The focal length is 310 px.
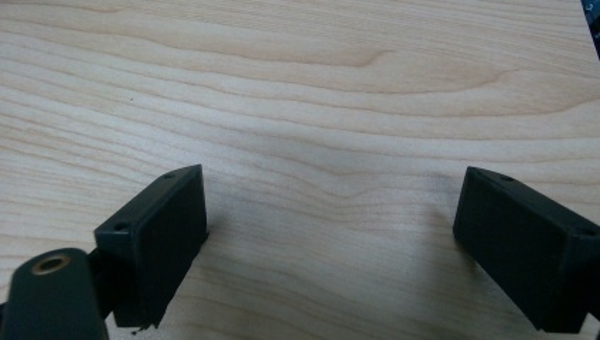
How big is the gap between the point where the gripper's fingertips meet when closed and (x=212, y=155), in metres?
0.043

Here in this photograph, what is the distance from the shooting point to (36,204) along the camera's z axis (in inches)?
4.16

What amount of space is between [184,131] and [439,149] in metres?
0.097

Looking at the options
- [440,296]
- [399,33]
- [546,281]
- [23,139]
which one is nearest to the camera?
[546,281]

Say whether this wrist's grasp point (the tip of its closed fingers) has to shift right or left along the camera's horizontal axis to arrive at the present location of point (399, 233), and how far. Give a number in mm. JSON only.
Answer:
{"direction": "right", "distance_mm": 24}

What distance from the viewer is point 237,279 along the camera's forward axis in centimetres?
9.4

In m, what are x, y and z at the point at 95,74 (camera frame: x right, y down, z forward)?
(-0.089, -0.042, 0.134)

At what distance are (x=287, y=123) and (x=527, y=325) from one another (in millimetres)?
100

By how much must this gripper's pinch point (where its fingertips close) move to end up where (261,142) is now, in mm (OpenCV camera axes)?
(-23, -17, 5)

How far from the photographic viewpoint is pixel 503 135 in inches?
4.65

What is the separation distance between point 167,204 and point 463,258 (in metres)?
0.088

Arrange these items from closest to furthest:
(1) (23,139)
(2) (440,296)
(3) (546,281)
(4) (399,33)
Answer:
(3) (546,281) < (2) (440,296) < (1) (23,139) < (4) (399,33)

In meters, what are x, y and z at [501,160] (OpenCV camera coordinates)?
(0.075, -0.003, 0.113)

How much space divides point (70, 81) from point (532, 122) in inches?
7.59

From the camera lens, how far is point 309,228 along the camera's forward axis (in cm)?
10.1

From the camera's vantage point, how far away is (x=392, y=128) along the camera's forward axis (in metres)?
0.120

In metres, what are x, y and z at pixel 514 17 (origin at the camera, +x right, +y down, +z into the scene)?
(0.105, -0.074, 0.149)

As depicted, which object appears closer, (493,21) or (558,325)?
(558,325)

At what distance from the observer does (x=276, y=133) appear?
0.390ft

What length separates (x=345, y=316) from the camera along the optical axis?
0.089 meters

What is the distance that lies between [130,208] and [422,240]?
0.084 metres

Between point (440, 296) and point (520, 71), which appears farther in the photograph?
point (520, 71)

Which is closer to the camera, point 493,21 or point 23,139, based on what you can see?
point 23,139

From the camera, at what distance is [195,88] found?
0.130 metres

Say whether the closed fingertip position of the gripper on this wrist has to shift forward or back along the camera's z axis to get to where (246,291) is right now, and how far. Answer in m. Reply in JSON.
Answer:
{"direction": "back", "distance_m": 0.020}

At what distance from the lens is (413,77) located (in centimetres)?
13.2

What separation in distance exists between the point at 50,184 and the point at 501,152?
0.165 meters
